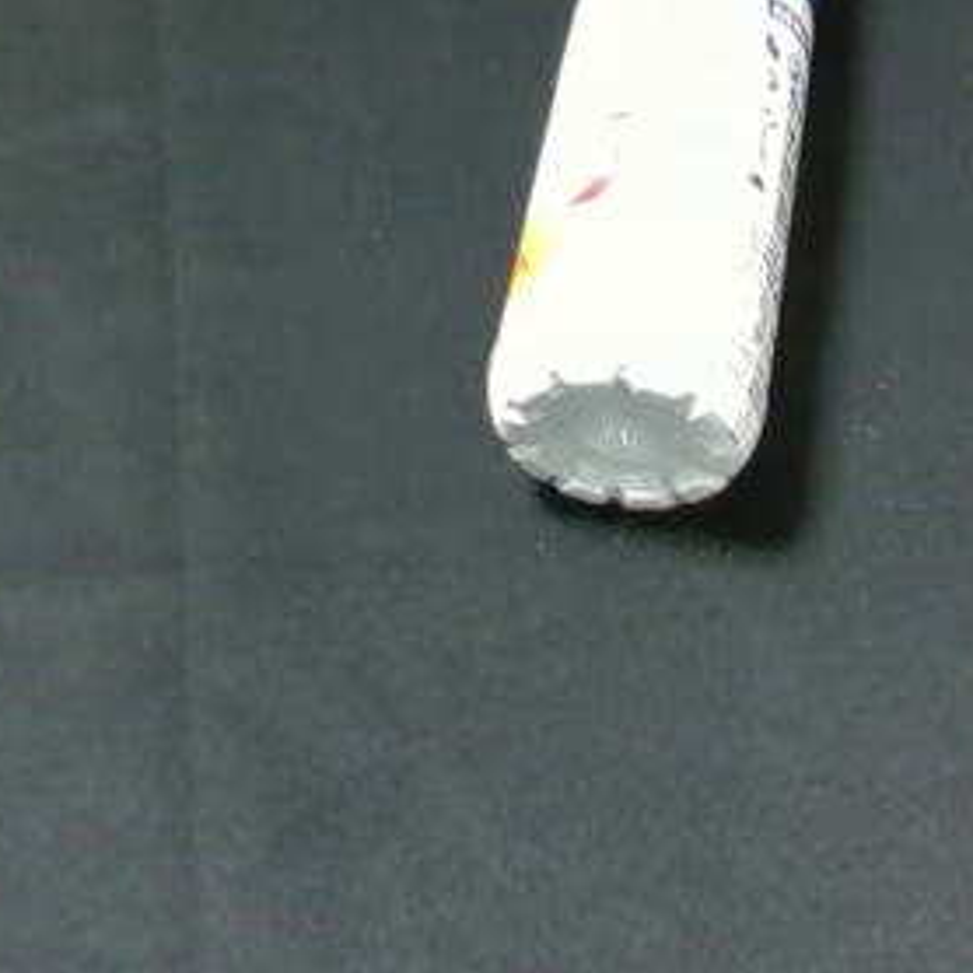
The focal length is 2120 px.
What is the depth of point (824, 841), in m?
0.372
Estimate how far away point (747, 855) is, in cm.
37.0
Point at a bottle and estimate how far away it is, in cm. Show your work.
Pixel: (666, 134)
Endpoints: (559, 76), (804, 133)
Size in the image = √((804 - 559)² + (133 - 76)²) = 252 px
Physical size ≈ 4.9 cm
Depth = focal length × physical size / size in the image = 2120 × 4.9 / 252 = 41.2 cm
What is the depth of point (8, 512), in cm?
40.6
